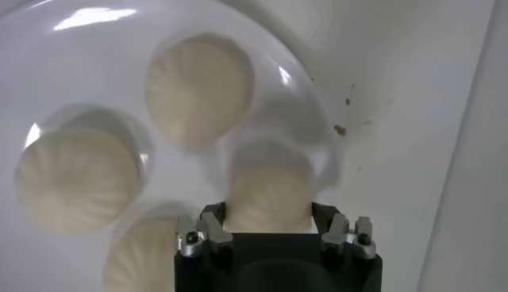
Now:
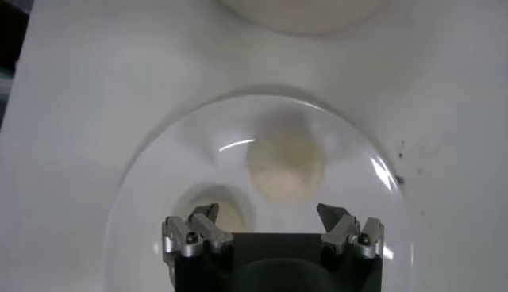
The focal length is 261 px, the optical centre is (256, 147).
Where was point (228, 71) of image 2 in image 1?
out of view
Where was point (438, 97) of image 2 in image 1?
[406, 39]
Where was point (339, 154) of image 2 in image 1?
[275, 88]
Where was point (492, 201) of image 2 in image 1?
[430, 164]
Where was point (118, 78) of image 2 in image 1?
out of view
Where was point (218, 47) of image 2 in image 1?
out of view
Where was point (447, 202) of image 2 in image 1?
[385, 161]
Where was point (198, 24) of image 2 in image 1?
out of view
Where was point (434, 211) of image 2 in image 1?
[370, 168]
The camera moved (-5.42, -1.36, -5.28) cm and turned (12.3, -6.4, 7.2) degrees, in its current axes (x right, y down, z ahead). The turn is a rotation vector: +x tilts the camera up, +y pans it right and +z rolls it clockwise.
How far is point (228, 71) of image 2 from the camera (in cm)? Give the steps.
In image 1: out of view, so can't triangulate
Depth: about 30.5 cm
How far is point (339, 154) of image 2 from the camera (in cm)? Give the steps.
In image 1: (275, 88)
Lens distortion: small
With the camera's turn undone = (275, 88) rotated by (-12.3, 6.4, -7.2) degrees = (300, 141)
Parallax in x = 300 - 339 = -39 px
Pixels from centre = 300 - 256 = 44 px
Depth = (focal length * move right - pixels from centre * move ahead) / parallax = (261 * (-5.42) - 44 * (-5.28)) / (-39) = (-1414.62 - (-232.32)) / (-39) = -1182.3 / (-39) = 30.3 cm
